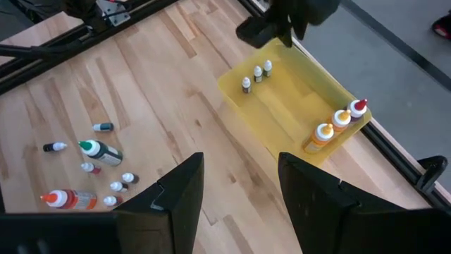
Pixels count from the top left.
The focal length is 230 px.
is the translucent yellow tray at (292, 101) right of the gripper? yes
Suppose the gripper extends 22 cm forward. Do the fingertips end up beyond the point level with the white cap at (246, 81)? no
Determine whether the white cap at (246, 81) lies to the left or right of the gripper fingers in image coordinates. right
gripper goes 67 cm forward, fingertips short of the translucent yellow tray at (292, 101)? no
